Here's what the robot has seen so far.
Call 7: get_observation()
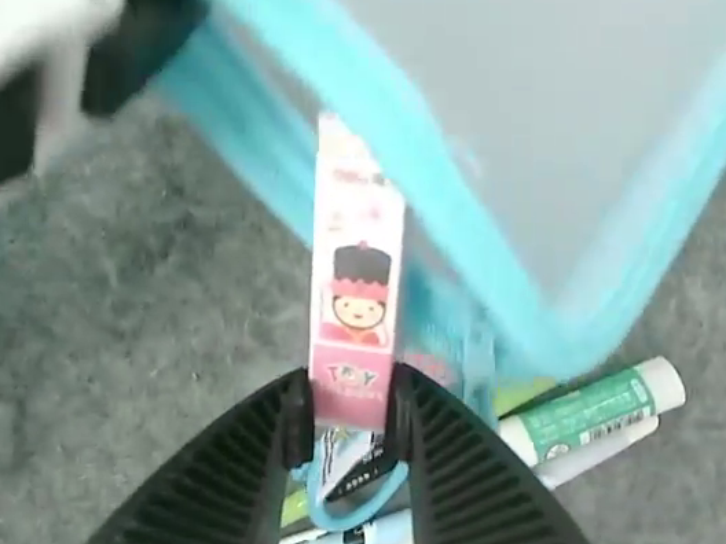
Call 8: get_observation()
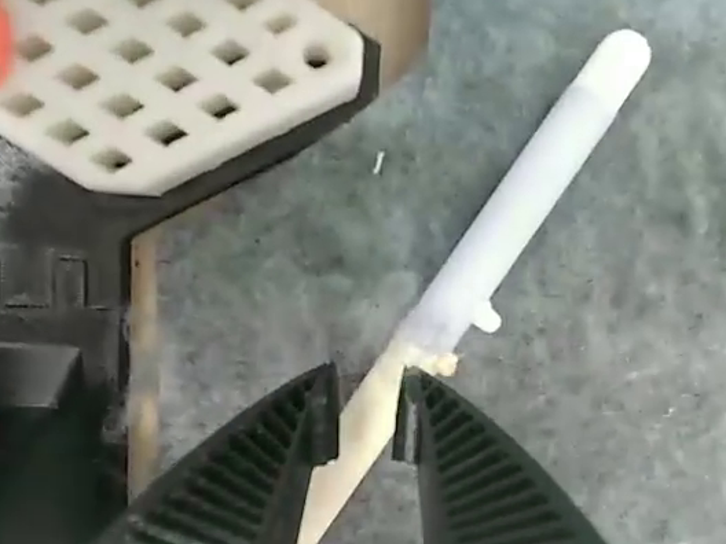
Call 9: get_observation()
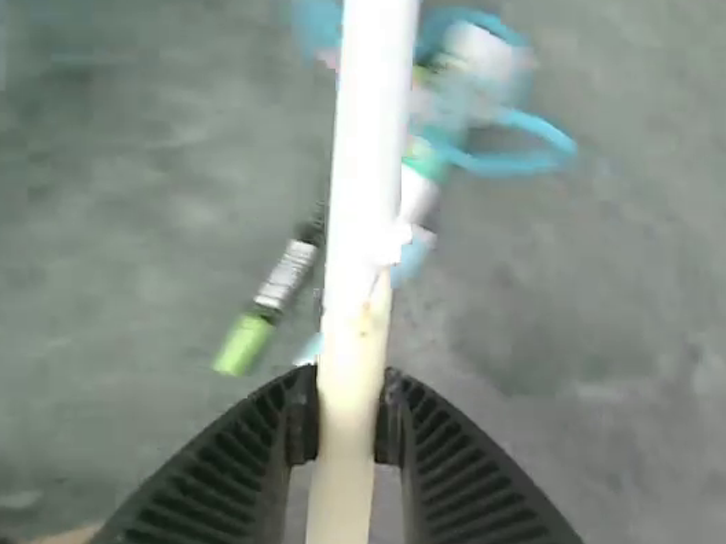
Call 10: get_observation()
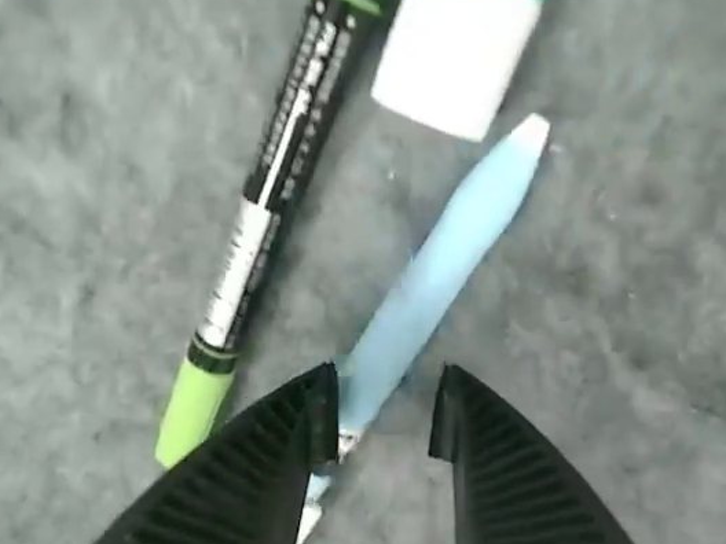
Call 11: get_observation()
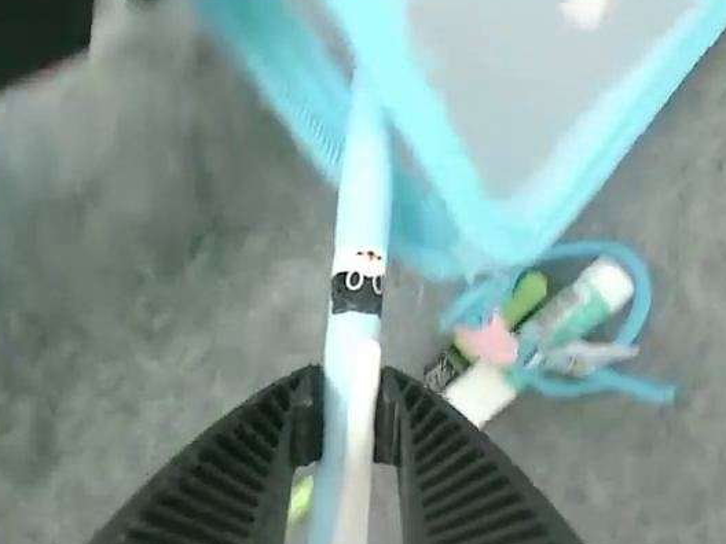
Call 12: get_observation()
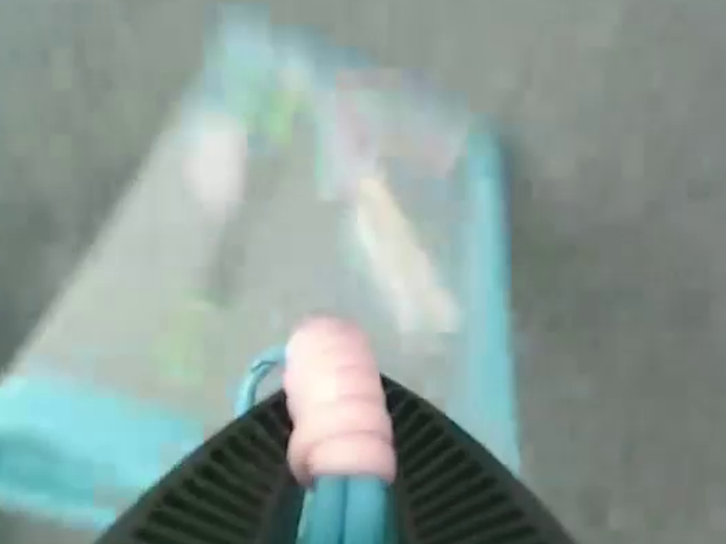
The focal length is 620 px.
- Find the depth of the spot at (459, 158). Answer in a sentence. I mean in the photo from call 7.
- It's roughly 224 millimetres from the lens.
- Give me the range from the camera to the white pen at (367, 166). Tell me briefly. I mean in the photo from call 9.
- Approximately 118 millimetres.
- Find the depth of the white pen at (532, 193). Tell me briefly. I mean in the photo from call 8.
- Maybe 133 millimetres.
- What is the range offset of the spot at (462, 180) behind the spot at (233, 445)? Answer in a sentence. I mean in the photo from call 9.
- The gap is 148 millimetres.
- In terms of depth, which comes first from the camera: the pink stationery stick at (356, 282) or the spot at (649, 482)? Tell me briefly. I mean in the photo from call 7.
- Should be the pink stationery stick at (356, 282).
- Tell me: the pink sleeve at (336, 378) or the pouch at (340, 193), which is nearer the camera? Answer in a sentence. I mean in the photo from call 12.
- That's the pink sleeve.
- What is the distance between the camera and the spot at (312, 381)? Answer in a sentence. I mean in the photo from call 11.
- It's about 128 millimetres away.
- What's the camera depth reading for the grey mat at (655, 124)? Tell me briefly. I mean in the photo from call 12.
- Looks like 310 millimetres.
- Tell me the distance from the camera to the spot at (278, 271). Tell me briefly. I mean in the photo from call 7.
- Looks like 228 millimetres.
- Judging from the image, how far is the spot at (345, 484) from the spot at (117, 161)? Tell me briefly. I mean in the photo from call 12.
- Just about 249 millimetres.
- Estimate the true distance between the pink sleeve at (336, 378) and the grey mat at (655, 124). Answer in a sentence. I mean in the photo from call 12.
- They're about 264 millimetres apart.
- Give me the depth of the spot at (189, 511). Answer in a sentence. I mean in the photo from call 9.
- I'd say 90 millimetres.
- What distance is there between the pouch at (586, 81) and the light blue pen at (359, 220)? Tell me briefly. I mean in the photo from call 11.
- Best guess: 145 millimetres.
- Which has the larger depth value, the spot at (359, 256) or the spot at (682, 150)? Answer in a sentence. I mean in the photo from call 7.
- The spot at (682, 150) is further away.
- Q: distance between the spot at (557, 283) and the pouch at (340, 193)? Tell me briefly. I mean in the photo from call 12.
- Estimated: 117 millimetres.
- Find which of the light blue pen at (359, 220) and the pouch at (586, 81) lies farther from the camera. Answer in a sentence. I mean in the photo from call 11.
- The pouch is farther.
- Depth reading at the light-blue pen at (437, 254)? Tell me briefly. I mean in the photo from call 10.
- Estimated at 118 millimetres.
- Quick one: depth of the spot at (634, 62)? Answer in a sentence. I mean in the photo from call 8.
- Its depth is about 132 millimetres.
